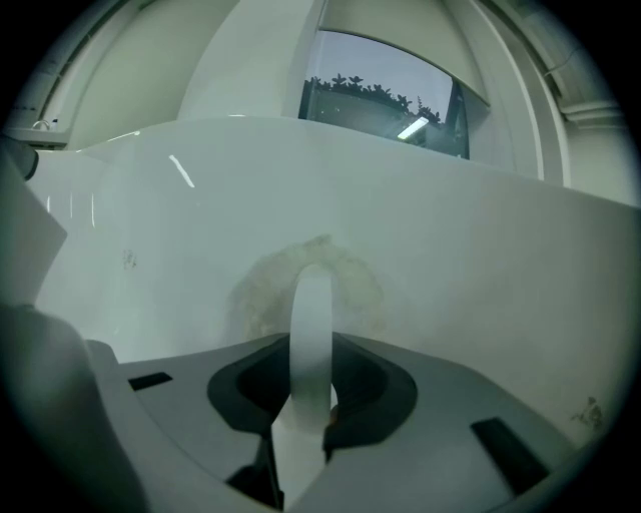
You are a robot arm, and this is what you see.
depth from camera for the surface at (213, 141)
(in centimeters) 13.4 centimeters
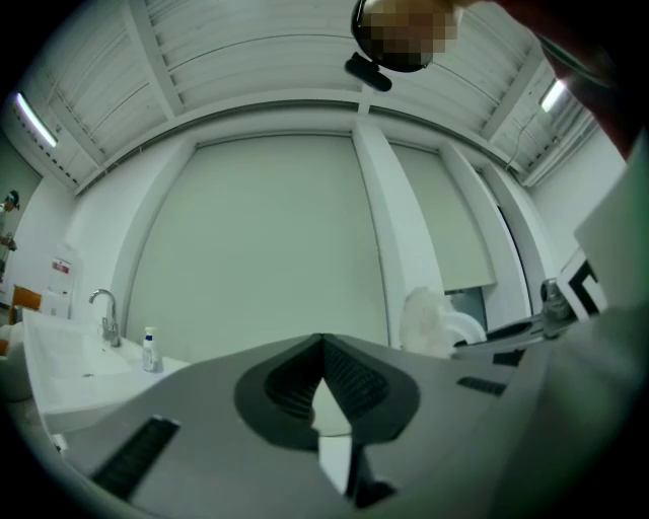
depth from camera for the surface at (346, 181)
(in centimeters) 98.3 centimeters
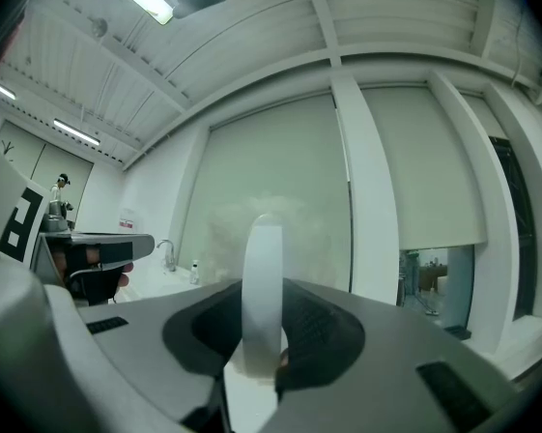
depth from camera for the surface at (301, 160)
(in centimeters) 108.2 centimeters
